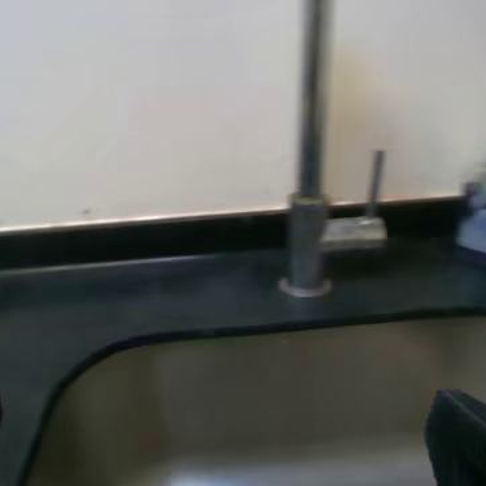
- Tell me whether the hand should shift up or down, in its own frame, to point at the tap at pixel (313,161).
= down
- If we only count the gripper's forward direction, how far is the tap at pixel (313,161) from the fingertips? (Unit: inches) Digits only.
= 13
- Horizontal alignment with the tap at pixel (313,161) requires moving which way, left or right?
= right
